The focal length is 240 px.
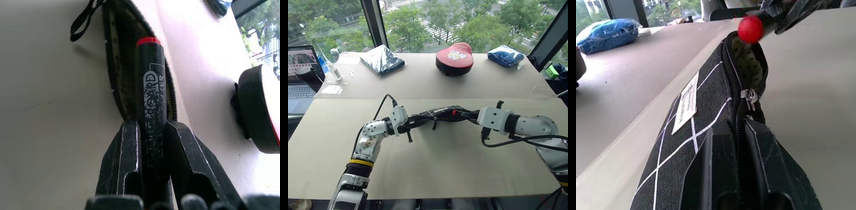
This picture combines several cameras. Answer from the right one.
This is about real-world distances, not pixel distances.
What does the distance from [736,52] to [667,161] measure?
91 millimetres

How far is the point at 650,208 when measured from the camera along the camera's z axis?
12.4cm

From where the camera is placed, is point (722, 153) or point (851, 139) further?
point (851, 139)

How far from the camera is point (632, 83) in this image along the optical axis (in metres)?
0.400

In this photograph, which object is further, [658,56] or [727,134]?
[658,56]

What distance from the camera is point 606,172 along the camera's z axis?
0.726 ft

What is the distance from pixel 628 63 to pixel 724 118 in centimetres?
43.9

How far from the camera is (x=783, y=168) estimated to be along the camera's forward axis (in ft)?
0.218

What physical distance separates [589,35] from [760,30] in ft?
1.874

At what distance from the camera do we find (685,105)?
0.173m

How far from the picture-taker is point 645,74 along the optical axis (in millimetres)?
428

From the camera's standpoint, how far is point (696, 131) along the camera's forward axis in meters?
0.133

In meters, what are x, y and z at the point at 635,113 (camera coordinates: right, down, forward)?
(-0.103, 0.011, 0.309)

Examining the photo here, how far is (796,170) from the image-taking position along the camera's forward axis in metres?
0.067

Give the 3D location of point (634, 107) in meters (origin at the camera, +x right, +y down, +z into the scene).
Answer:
(-0.110, 0.004, 0.323)

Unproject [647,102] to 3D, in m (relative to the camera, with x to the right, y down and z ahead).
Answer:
(-0.094, -0.003, 0.331)

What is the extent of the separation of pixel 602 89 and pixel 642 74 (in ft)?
0.235

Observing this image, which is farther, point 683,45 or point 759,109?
point 683,45

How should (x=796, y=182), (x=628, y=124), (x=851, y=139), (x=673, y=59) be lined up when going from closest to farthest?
(x=796, y=182)
(x=851, y=139)
(x=628, y=124)
(x=673, y=59)

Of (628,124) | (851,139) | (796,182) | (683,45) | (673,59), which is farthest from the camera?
(683,45)

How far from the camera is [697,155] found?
7.7 centimetres

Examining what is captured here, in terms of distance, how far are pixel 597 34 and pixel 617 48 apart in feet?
0.187
